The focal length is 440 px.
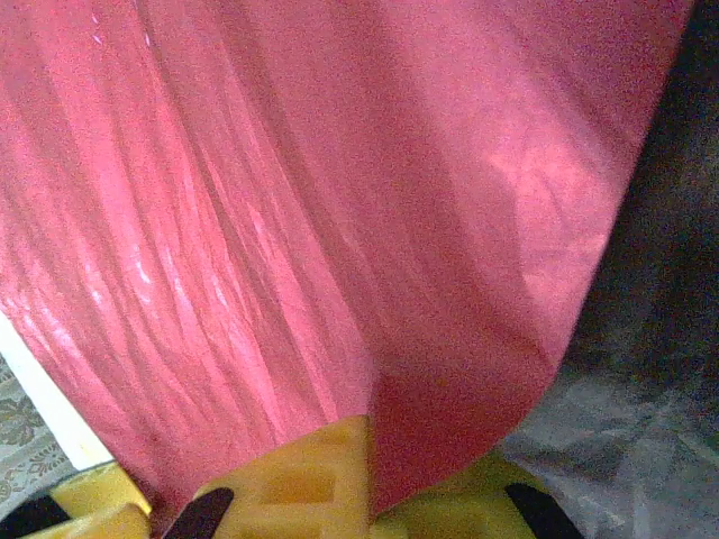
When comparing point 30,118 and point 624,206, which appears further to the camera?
point 30,118

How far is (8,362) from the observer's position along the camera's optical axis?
52.1 cm

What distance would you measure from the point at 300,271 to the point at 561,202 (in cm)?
6.3

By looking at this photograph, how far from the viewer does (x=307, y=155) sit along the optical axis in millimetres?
93

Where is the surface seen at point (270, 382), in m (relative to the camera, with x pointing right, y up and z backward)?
(-0.029, -0.036, -0.139)

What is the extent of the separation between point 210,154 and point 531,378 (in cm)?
9.2

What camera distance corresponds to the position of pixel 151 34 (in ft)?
0.350

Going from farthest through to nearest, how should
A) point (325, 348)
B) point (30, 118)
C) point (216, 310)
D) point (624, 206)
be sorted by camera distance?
point (30, 118) > point (216, 310) > point (325, 348) > point (624, 206)

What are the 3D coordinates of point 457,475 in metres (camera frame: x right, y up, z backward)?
(0.015, -0.032, -0.068)

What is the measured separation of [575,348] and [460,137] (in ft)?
0.139

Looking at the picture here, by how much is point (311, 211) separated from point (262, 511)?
0.199 feet

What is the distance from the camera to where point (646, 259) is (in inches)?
2.55

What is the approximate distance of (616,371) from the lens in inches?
2.95

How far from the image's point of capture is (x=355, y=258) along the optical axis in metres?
0.097

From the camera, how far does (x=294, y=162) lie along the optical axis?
9.5 centimetres

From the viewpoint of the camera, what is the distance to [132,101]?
0.124m

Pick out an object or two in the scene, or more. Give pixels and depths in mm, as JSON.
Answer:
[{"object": "paper", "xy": [280, 225], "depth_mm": 106}]

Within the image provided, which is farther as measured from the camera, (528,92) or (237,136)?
(237,136)
